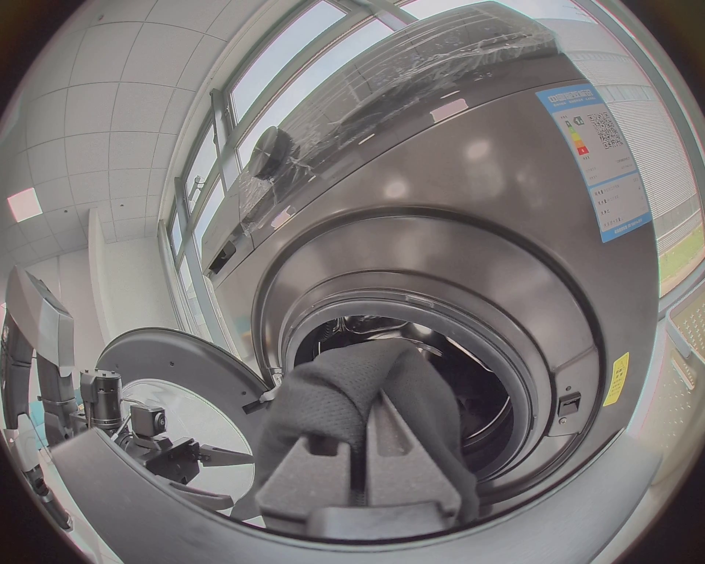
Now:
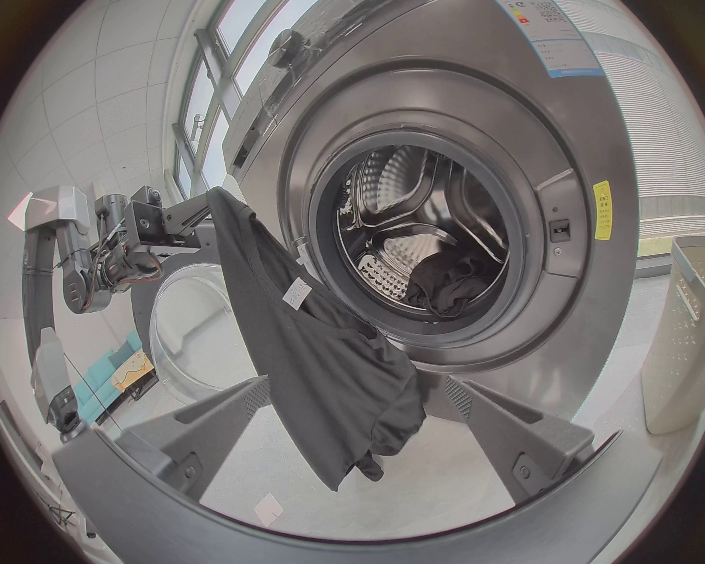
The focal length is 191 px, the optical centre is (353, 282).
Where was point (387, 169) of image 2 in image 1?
hidden
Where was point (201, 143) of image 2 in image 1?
[197, 205]
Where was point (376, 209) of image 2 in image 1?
[362, 317]
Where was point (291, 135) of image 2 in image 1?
[268, 267]
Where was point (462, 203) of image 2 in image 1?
hidden
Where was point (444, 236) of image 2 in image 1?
[434, 350]
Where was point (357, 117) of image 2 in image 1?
[346, 268]
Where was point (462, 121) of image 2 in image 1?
[482, 300]
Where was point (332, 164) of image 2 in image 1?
[315, 316]
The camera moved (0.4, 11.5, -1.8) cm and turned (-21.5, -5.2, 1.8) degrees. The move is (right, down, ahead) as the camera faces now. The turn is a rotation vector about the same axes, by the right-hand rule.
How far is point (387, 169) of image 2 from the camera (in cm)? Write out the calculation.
Same point in image 1: hidden, so can't triangulate
Depth: about 46.8 cm
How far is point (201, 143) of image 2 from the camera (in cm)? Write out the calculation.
Same point in image 1: (197, 205)
Lens distortion: too large to triangulate
Depth: about 146.9 cm
